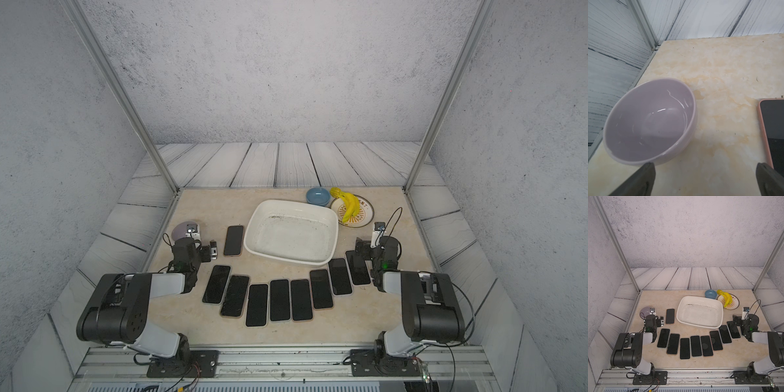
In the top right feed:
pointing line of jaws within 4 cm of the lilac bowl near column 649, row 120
nope

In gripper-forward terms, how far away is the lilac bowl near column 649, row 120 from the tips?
The lilac bowl near column 649, row 120 is 9.4 cm ahead.

